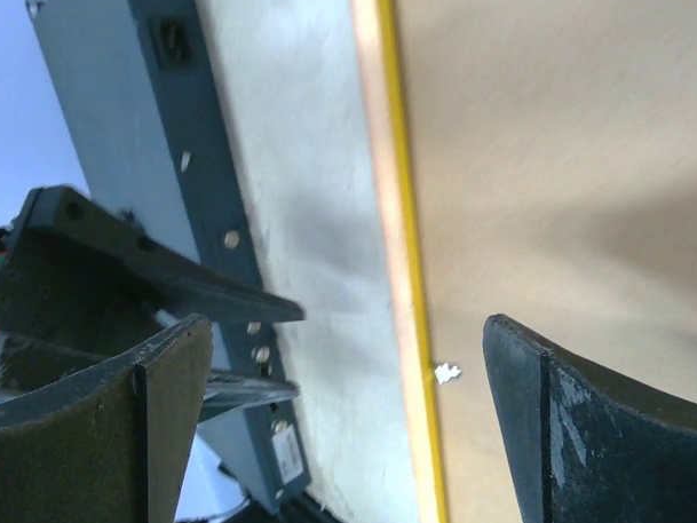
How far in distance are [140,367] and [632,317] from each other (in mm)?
146

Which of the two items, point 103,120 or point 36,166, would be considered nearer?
point 103,120

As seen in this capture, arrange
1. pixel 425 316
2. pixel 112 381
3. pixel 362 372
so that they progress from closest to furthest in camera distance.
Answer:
pixel 112 381
pixel 425 316
pixel 362 372

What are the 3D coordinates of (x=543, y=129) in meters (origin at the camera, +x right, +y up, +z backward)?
(0.064, 0.043, -0.163)

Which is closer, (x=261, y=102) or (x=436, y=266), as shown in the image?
(x=436, y=266)

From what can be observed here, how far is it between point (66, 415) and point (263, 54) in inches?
9.86

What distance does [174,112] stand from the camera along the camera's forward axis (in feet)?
1.054

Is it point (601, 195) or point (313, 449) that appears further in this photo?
point (313, 449)

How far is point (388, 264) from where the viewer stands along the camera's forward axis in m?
0.231

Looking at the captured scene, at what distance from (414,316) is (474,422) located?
0.058m

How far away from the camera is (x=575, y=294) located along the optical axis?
0.563 feet

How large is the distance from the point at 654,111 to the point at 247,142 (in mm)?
246

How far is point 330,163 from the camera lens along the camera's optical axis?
0.267 meters

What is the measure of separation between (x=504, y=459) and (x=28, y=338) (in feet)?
0.663

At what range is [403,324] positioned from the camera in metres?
0.238

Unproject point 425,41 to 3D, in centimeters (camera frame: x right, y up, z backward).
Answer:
(2.9, 8.4, -19.0)

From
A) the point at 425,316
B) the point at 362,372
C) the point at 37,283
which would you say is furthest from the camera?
the point at 362,372

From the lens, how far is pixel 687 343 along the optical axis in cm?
14.7

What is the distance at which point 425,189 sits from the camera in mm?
210

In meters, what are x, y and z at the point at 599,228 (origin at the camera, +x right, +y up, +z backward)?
(0.081, 0.011, -0.159)

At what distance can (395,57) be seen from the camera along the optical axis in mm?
198

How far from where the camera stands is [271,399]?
232 millimetres

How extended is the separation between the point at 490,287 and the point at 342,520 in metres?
0.308
